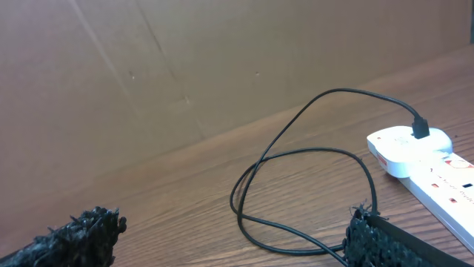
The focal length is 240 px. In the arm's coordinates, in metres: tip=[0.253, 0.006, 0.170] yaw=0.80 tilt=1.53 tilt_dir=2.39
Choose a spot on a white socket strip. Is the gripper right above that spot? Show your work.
White socket strip: at (429, 167)
Spot straight below the gripper: below the picture
Error right in the picture ≈ 0.170 m
Error up in the picture ≈ 0.154 m
Picture right, in the arm's axes = (cos(yaw), sin(yaw)) = (cos(0.80), sin(0.80)) = (0.697, 0.717)
Picture up, in the arm's axes = (-sin(yaw), cos(yaw)) = (-0.717, 0.697)
Move = error right × picture right + error up × picture up = 0.170 × (0.697, 0.717) + 0.154 × (-0.717, 0.697) = (0.008, 0.229) m
Goal = tip + move = (0.253, 0.006) + (0.008, 0.229) = (0.261, 0.235) m
Distance to move = √(0.008² + 0.229²) = 0.229 m
Lined up (within 0.02 m)? 0.229 ≥ 0.02, so no
